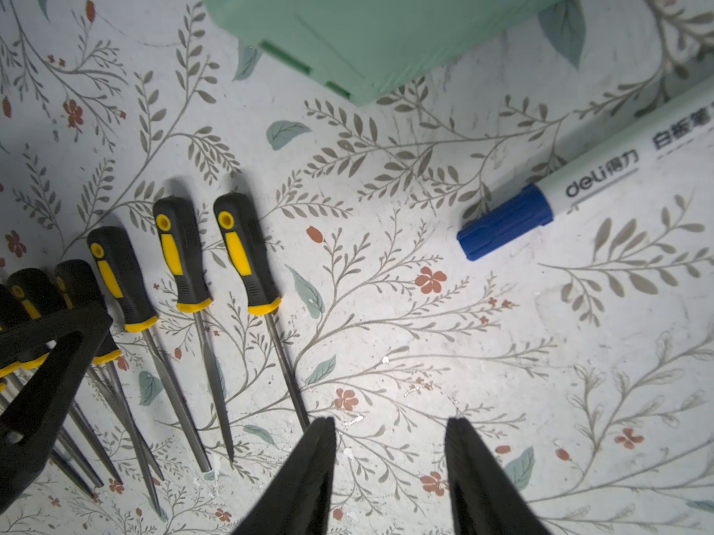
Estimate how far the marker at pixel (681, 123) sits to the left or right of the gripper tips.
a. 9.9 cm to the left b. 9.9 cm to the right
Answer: b.
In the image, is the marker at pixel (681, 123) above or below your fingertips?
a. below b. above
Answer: b.
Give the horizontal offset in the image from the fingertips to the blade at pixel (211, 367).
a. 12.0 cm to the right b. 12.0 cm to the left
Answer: b.
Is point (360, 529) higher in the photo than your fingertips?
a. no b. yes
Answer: a.
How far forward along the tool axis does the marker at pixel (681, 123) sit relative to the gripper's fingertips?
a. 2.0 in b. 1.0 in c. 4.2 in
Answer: a.
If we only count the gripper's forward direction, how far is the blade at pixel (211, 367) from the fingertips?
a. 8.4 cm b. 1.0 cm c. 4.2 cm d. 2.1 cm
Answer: a.
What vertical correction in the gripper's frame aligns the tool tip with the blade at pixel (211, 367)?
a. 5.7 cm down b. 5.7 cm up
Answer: a.
